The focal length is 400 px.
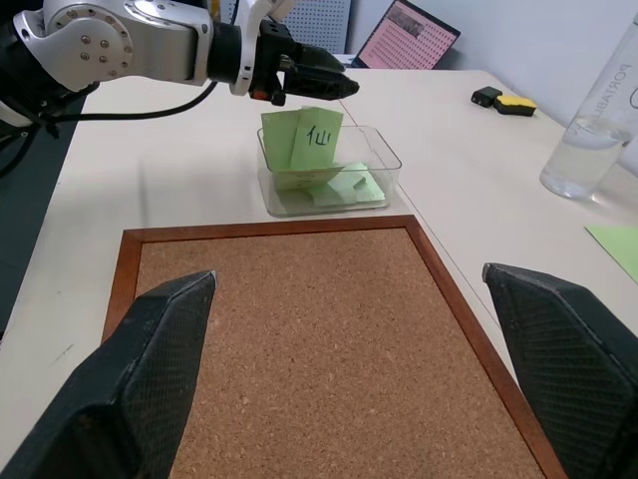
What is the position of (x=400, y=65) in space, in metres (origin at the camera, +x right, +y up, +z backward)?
(0.248, 0.508, -1.134)

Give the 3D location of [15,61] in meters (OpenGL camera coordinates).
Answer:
(-0.210, 0.125, -0.271)

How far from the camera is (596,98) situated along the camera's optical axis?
18.48 inches

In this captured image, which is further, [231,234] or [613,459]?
[231,234]

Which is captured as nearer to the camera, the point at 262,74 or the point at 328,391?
the point at 328,391

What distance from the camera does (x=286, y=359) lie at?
28.0 centimetres

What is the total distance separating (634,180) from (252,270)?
24.04 inches

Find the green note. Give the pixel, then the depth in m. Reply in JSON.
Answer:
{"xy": [311, 138], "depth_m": 0.433}

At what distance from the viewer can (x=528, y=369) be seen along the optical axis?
0.270 ft

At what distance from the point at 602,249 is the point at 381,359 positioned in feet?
1.12

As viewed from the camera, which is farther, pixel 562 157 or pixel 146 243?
pixel 562 157

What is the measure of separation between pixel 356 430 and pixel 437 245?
231 millimetres

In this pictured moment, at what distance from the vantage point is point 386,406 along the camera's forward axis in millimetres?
264

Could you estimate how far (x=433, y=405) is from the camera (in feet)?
0.88

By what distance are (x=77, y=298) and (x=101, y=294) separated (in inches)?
0.68

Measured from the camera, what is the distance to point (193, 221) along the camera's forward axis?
0.39 metres

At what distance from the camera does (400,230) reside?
41.3 centimetres

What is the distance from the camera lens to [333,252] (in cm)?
37.2
